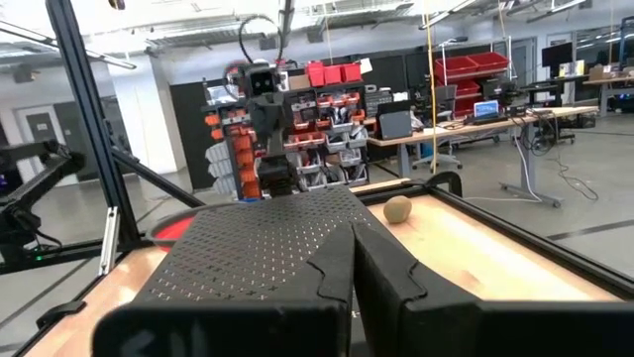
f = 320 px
From where the picture was taken, pixel (x=337, y=205) is about 1.3 feet away.
Pixel (x=40, y=110) has a depth from the camera of 15.1 feet.
In camera coordinates, pixel (x=362, y=205) has a depth of 1.2 feet.
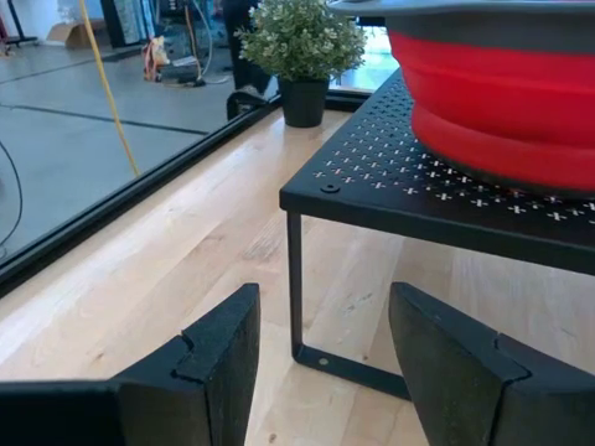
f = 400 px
From where the picture was taken, pixel (x=288, y=190) is about 0.7 feet away.
Pixel (x=63, y=87) has a depth from the camera of 13.7 feet.
In camera coordinates, pixel (x=115, y=170) has a depth of 8.3 feet.
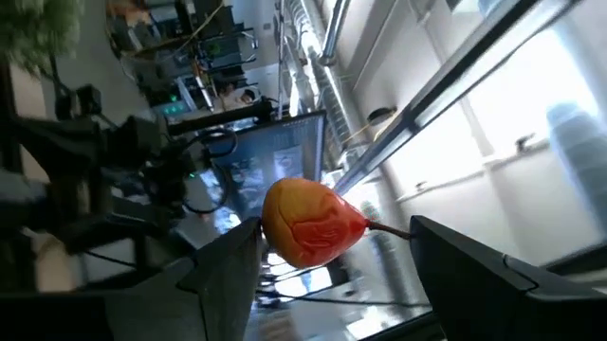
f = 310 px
From where the picture was taken, pixel (x=489, y=167) is about 8.1 feet away.
Pixel (x=174, y=26) has a depth from the camera of 14.9 feet.
In camera coordinates, pixel (x=333, y=141) has a depth of 15.7 feet.
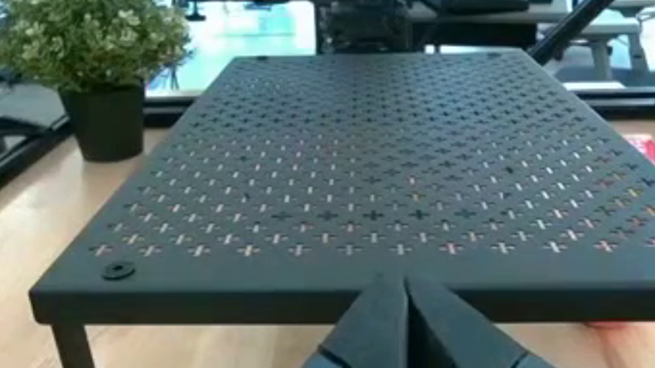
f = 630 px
From where the picture was taken, pixel (x=6, y=99) is about 13.8 feet away.
Pixel (x=68, y=162) has a depth from the camera of 2.2 feet.
In camera coordinates, pixel (x=540, y=230) has a depth of 0.7 feet.
